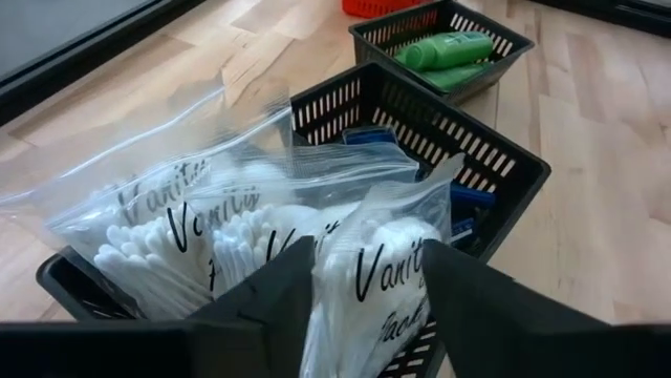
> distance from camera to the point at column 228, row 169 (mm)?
around 157mm
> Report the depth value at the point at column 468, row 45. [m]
around 0.317m
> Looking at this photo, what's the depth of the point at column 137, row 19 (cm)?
around 33.5cm
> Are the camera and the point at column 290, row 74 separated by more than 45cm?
no
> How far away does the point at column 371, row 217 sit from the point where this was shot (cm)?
around 12.9cm
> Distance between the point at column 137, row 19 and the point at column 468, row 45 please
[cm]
around 32.4cm
